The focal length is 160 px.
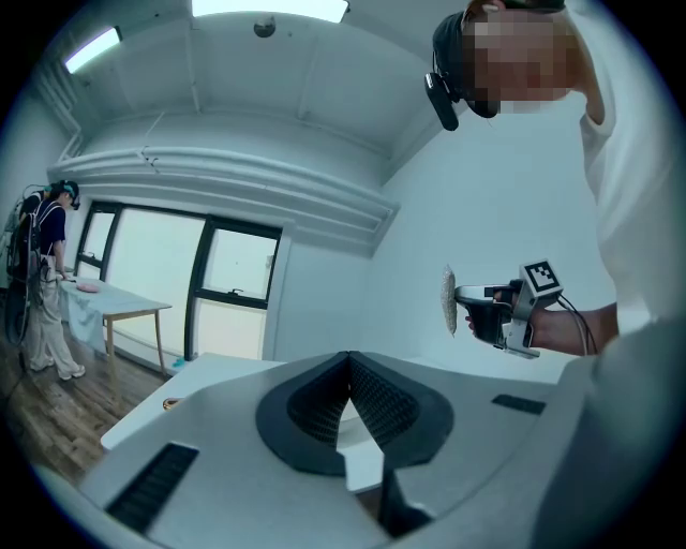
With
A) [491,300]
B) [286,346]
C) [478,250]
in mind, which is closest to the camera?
[491,300]

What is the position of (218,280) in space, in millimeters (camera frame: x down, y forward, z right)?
(84, 1535, -1418)

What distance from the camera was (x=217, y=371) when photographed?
1.466 feet

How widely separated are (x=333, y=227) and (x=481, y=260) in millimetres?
1415

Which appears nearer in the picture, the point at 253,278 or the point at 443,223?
the point at 443,223

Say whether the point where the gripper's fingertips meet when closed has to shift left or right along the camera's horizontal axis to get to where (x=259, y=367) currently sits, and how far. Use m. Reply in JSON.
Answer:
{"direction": "left", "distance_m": 0.371}

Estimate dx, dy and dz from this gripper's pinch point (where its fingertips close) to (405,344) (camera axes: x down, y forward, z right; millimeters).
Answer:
(475, 980, 434)

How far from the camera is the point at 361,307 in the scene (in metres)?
1.772

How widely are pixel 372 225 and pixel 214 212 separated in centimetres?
182.5

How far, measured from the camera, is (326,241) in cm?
170.6

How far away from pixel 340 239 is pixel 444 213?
1.080m

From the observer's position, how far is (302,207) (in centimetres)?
163.7

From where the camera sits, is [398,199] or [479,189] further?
[398,199]

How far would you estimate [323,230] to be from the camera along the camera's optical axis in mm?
1707

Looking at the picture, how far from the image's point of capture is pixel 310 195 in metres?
1.455

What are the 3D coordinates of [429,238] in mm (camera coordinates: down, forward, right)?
(-247, 1077, 603)

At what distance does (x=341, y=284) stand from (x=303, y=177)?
3.572 feet

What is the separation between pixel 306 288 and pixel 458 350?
1348 millimetres

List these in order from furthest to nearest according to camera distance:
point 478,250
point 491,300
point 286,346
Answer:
point 286,346, point 478,250, point 491,300

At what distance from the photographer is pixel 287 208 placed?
1599 mm

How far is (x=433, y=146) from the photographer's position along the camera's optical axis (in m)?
1.091

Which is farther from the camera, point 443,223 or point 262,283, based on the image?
point 262,283

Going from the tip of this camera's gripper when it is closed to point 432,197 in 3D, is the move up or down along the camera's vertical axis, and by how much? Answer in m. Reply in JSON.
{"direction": "up", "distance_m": 0.628}

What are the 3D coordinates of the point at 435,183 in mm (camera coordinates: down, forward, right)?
(-686, 1061, 694)

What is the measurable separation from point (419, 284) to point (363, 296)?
789mm

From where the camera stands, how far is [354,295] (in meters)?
1.752

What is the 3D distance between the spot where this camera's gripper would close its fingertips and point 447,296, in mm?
252
